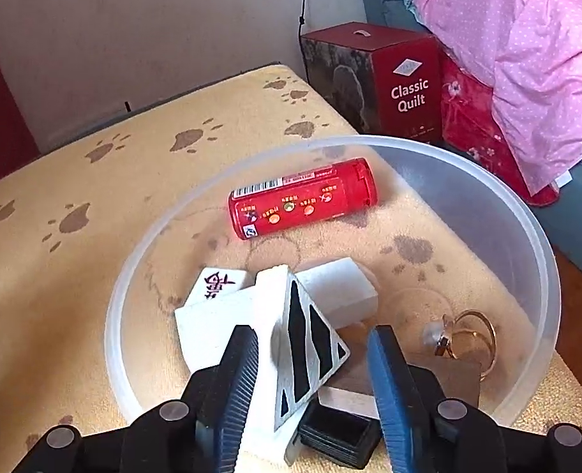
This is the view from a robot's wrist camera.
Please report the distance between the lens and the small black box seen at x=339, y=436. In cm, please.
13.0 centimeters.
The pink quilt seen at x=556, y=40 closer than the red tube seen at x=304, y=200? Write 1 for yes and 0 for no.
0
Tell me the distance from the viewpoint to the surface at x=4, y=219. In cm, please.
38.0 centimeters.
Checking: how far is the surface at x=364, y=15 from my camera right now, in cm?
151.7 centimeters.
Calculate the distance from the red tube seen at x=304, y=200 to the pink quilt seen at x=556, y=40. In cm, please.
92.4 centimeters.
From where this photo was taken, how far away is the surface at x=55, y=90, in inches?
52.1 inches.
